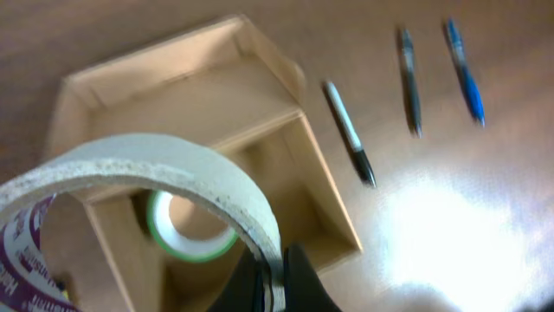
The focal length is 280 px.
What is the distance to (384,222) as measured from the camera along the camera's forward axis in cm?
35.4

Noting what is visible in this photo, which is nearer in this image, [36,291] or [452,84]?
[36,291]

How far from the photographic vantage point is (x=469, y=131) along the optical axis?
0.377 metres

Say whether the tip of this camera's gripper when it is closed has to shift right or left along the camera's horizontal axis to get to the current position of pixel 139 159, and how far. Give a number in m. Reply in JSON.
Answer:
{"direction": "left", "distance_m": 0.033}

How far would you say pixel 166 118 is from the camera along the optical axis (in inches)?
10.53

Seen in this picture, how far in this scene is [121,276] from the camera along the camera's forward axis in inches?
8.82

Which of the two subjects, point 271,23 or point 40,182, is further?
point 271,23

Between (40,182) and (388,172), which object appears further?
(388,172)

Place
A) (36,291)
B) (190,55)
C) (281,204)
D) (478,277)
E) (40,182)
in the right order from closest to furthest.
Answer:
(40,182) → (36,291) → (190,55) → (281,204) → (478,277)

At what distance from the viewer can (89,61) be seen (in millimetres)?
319

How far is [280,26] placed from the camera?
351mm

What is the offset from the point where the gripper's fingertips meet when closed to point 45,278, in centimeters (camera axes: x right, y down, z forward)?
(-9.0, 1.4, 1.3)

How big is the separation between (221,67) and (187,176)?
0.275 meters

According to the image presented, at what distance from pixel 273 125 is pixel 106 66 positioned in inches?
7.50

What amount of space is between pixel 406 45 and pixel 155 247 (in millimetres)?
396

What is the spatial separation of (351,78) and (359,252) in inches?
8.59

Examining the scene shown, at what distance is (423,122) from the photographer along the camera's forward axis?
0.369 meters

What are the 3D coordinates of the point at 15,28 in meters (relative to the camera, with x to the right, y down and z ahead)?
(-0.292, -0.143, 0.310)

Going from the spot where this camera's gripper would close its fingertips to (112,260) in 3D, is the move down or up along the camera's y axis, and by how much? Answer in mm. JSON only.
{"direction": "down", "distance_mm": 48}

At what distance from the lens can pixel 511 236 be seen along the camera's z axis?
0.376m

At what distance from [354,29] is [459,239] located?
30.7 cm

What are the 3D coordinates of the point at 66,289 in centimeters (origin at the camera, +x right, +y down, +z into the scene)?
(-23.0, 14.4, 30.2)

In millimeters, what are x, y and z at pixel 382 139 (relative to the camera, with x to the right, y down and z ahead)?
(133, -21, 359)

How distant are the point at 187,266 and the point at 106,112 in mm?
190

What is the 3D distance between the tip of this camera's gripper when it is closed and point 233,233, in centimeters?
19.5

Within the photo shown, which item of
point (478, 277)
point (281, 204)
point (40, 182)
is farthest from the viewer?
point (478, 277)

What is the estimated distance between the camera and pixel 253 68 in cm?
30.2
